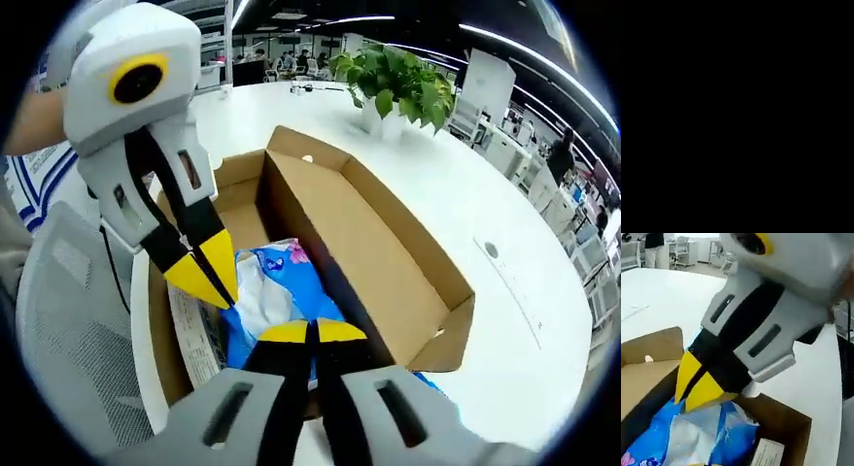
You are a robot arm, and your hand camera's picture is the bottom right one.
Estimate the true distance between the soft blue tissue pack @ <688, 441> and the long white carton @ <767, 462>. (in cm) approx 7.8 centimeters
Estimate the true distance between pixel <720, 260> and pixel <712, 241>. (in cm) approx 59.2 centimeters
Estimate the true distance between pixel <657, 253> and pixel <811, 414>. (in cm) approx 360.8 centimeters
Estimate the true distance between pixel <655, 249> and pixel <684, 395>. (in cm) approx 350.8 centimeters
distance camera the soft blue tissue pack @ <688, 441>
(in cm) Somewhere near 11.7 centimeters.
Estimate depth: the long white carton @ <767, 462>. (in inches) I'd estimate 5.5 inches.
